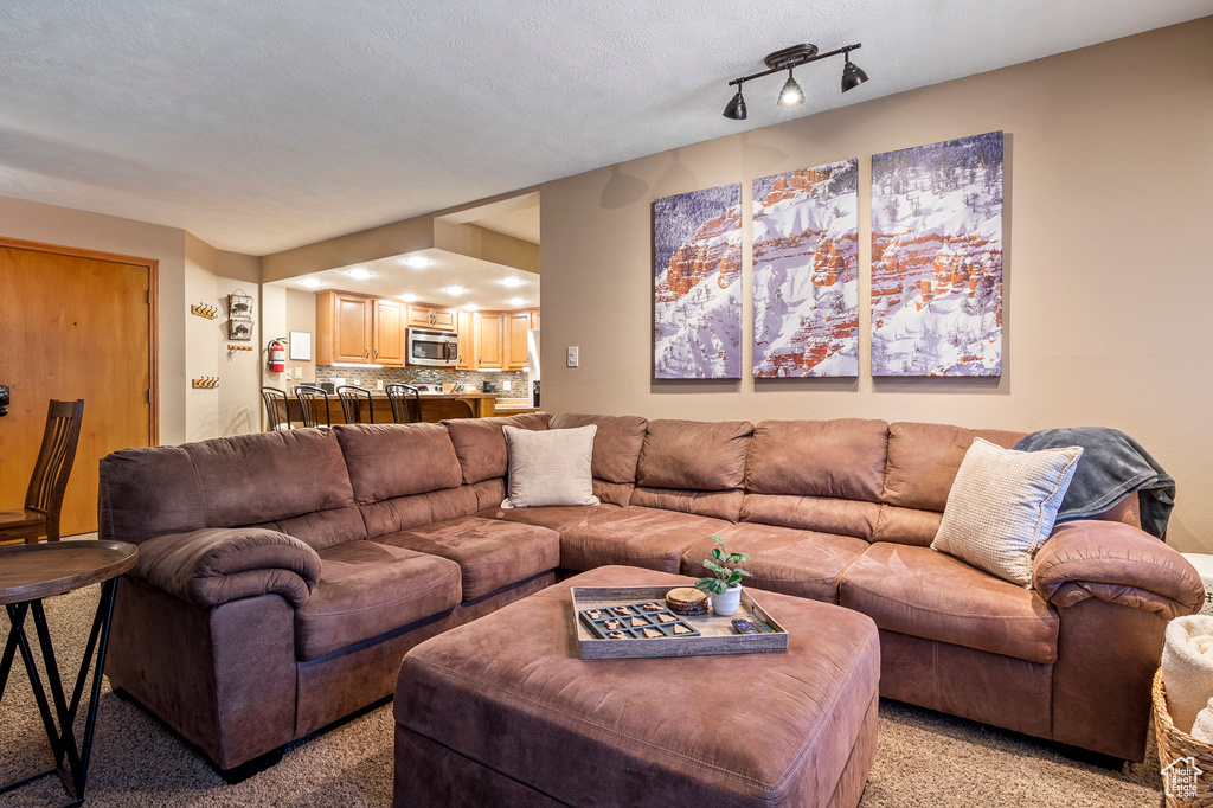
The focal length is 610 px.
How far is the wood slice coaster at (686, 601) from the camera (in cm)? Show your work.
Edge pixels: (665, 601), (708, 601)
Physical span ≈ 11.1 cm
Apparent span = 708 - 665 = 43 px
Distance = focal length * physical span / apparent span = 610 * 11.1 / 43 = 157.5 cm
